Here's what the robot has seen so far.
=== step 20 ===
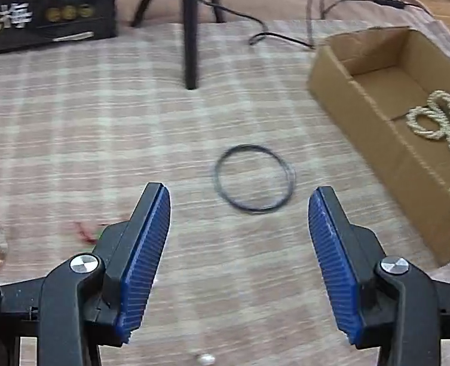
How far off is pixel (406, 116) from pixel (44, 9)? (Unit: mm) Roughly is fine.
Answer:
About 437 mm
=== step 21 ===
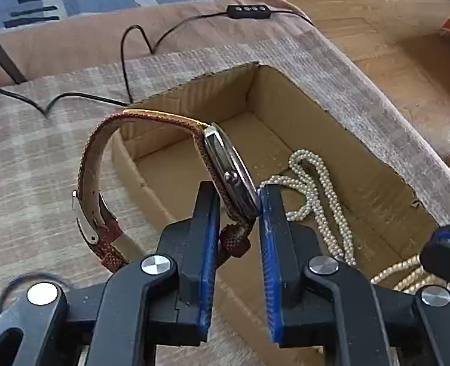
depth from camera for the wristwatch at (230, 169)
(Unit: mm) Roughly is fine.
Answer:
About 108 mm
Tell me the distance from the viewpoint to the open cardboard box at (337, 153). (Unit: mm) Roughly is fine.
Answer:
About 323 mm
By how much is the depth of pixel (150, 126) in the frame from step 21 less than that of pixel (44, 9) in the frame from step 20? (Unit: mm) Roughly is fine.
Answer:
47 mm
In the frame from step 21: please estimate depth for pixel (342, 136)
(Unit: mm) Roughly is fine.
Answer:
About 313 mm
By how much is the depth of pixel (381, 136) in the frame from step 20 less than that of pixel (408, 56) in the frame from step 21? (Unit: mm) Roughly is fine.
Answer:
879 mm
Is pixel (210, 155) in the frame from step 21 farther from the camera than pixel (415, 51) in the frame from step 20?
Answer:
No
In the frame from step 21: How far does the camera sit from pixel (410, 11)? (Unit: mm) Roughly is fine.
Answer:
About 1445 mm
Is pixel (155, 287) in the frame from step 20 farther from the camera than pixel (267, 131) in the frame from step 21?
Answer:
No
